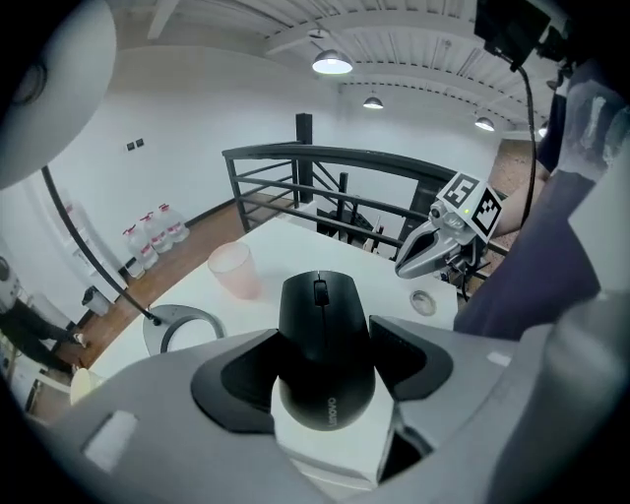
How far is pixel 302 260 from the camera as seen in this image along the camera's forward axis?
0.372 m

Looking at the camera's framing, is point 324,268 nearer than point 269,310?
No

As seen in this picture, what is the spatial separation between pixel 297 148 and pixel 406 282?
75.9 cm

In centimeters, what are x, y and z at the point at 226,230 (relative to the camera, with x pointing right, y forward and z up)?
(-128.8, 190.0, 27.8)

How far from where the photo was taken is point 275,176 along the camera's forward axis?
9.598 ft

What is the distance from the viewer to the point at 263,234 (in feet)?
1.479

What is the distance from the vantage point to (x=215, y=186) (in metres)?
2.041

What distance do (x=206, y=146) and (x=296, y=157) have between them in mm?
2105

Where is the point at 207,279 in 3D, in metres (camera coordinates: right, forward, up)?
(-0.270, 0.310, -0.070)

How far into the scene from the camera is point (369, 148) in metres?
4.192

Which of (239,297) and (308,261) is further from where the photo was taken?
(308,261)

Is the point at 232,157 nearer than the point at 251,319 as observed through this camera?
No

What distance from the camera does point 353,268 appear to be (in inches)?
13.95

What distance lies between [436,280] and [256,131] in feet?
10.655

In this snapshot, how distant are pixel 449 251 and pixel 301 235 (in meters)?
0.370

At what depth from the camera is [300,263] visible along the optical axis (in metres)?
0.363

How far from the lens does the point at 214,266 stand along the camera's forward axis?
0.227m

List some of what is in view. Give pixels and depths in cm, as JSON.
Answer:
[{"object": "black computer mouse", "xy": [324, 335], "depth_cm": 8.7}]
